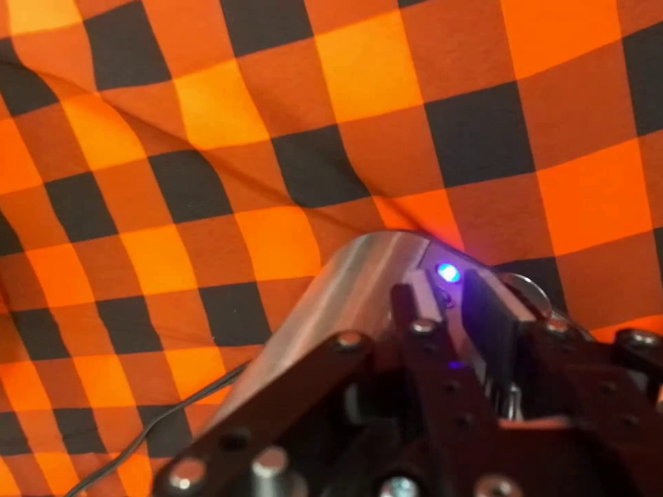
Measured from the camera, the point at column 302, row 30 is 24.6 centimeters away.
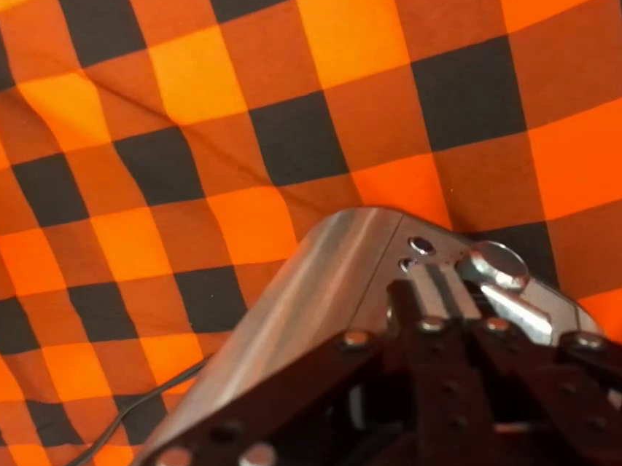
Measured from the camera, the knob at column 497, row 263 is 20.1 centimeters away.
